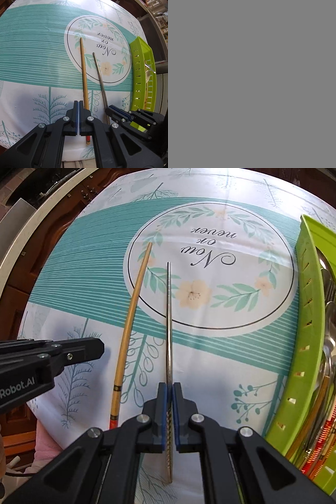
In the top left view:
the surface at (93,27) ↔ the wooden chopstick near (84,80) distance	14.2 cm
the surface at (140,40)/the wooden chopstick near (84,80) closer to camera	The wooden chopstick near (84,80)
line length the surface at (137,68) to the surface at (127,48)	7.1 cm
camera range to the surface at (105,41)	17.5 cm
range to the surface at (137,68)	18.8 cm
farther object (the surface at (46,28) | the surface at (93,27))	The surface at (93,27)
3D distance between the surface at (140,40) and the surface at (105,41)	14.0 cm
